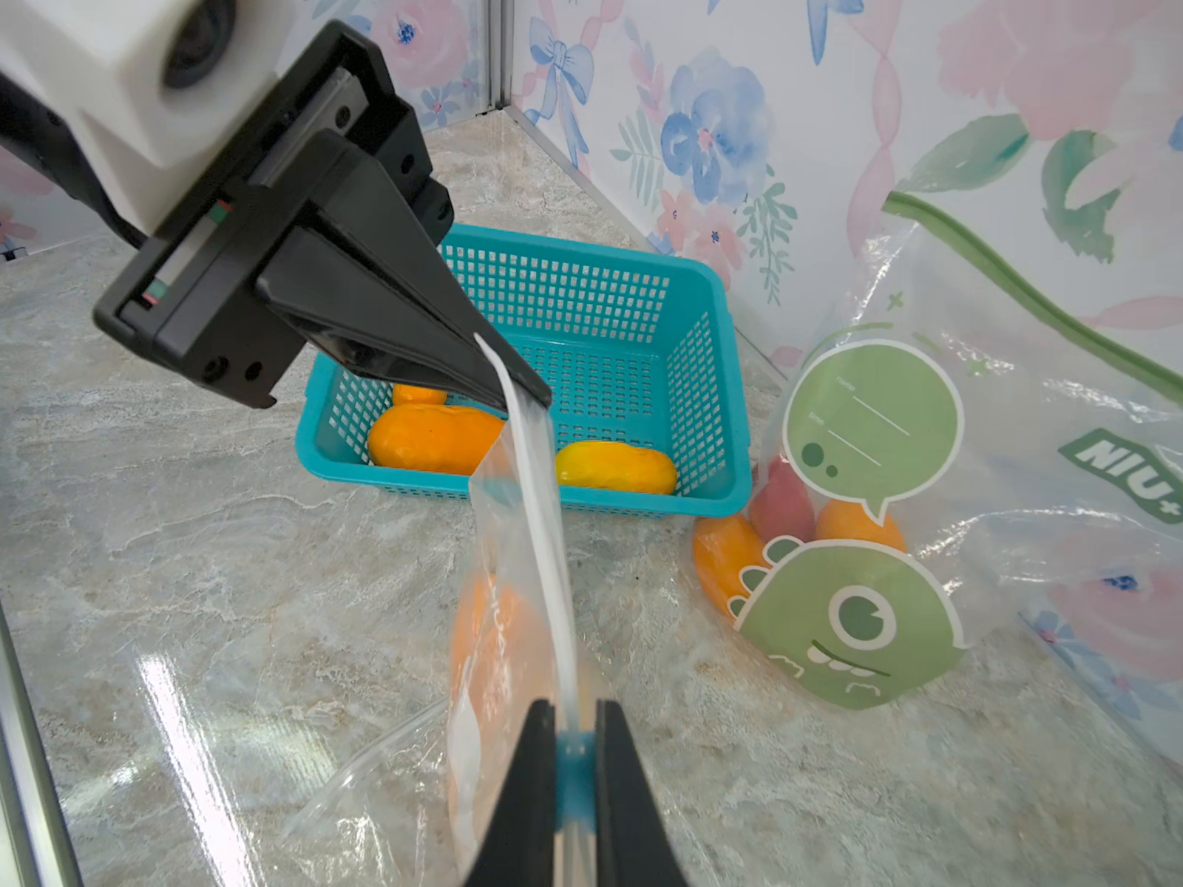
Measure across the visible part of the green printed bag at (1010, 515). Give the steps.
Physical size ≈ 28.2 cm
Edge pixels: (884, 702), (1124, 348)
Apparent size = √((1124 - 884)² + (702 - 348)²) = 428 px
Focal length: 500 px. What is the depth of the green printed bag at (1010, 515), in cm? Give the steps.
Depth = focal length · physical size / apparent size = 500 · 28.2 / 428 = 32.9 cm
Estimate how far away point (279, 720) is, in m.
0.372
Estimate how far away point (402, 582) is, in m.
0.430
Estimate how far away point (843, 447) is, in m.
0.350
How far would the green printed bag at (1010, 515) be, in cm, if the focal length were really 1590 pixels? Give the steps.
Depth = focal length · physical size / apparent size = 1590 · 28.2 / 428 = 104.8 cm
